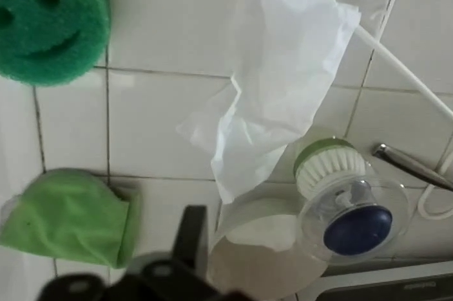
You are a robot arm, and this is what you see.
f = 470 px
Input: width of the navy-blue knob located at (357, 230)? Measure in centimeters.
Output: 5.7 centimeters.
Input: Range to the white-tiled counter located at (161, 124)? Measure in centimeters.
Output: 42.5 centimeters.
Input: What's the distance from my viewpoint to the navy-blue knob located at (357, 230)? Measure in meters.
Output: 0.373 meters.
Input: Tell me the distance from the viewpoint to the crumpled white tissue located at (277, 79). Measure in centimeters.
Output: 39.1 centimeters.
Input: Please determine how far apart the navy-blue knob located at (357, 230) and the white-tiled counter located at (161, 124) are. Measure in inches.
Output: 7.6 inches.
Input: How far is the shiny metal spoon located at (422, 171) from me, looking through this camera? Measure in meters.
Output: 0.490 meters.
